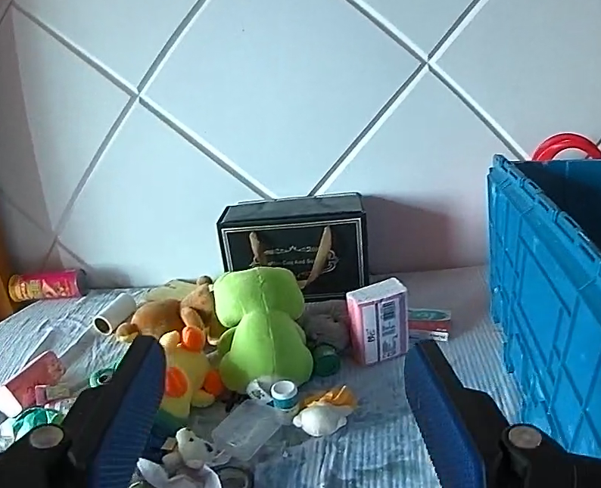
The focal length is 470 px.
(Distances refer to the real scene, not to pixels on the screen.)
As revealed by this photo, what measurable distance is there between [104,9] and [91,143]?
0.302m

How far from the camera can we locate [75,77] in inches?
35.15

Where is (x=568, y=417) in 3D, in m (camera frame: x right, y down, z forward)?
(0.223, 0.145, 0.322)

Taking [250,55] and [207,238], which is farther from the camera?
[207,238]

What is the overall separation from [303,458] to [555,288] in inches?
14.52

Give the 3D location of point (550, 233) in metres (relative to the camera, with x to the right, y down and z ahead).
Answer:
(0.243, -0.008, 0.406)

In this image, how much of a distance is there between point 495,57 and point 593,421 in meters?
0.782

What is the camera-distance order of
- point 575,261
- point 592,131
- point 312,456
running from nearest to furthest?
point 575,261, point 312,456, point 592,131

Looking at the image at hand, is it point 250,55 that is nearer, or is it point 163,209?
point 250,55

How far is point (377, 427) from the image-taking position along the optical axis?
23.14 inches

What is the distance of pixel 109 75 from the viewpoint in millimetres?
891

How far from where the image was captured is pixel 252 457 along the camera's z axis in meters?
0.558

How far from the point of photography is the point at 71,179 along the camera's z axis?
3.236ft

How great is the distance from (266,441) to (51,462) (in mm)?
559

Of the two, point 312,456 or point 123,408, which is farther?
point 312,456

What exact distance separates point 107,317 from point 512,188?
2.480 feet

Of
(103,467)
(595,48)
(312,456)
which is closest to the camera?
(103,467)

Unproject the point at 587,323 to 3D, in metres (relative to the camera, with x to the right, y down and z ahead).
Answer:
(0.214, 0.061, 0.296)

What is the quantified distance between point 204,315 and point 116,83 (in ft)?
1.768

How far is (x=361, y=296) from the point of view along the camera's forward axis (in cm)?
69.4

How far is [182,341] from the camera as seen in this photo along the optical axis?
662 millimetres

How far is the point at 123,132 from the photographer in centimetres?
93.9

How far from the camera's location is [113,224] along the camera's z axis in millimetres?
1024
